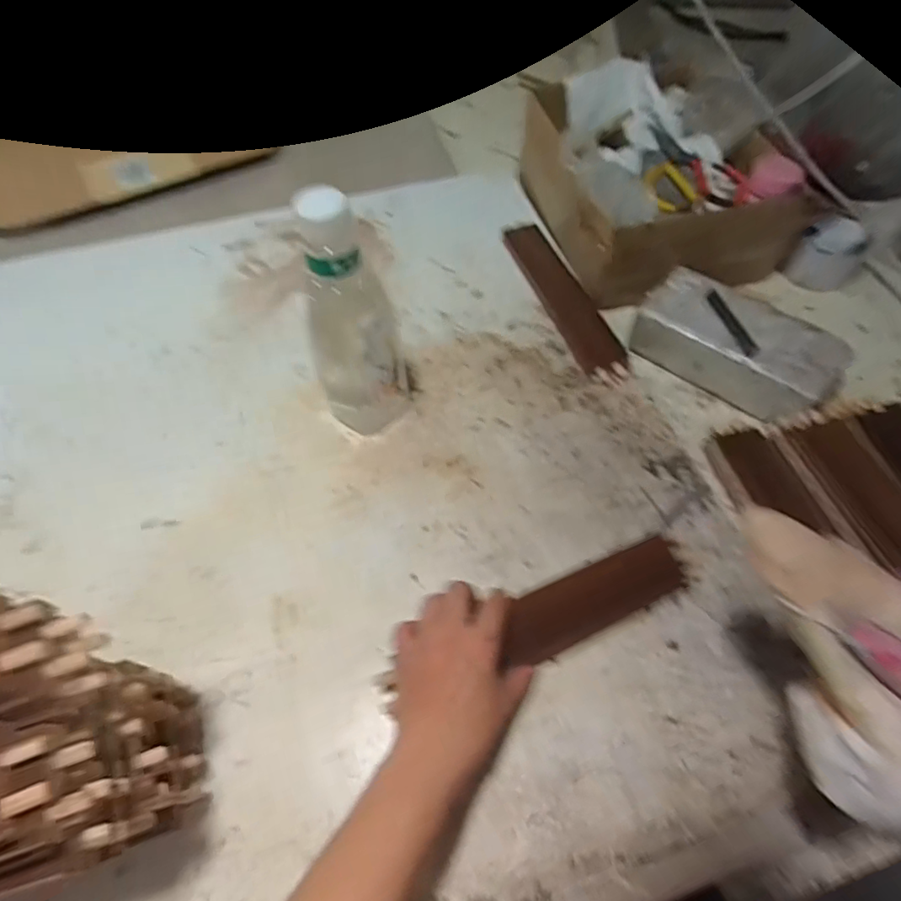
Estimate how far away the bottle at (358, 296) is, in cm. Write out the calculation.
Edge pixels: (311, 186), (378, 433)
Physical span ≈ 22.5 cm
Apparent span = sqrt((378 - 311)^2 + (433 - 186)^2) = 256 px
Focal length ≈ 550 px
Depth = focal length * physical span / apparent span = 550 * 22.5 / 256 = 48.3 cm
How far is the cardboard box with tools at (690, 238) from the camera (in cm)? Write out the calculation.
Edge pixels: (529, 93), (812, 223)
Physical span ≈ 40.8 cm
Apparent span = sqrt((812 - 529)^2 + (223 - 93)^2) = 311 px
Depth = focal length * physical span / apparent span = 550 * 40.8 / 311 = 72.2 cm
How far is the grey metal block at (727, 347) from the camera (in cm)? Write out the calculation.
Edge pixels: (641, 305), (835, 395)
Physical span ≈ 23.8 cm
Apparent span = sqrt((835 - 641)^2 + (395 - 305)^2) = 214 px
Depth = focal length * physical span / apparent span = 550 * 23.8 / 214 = 61.2 cm
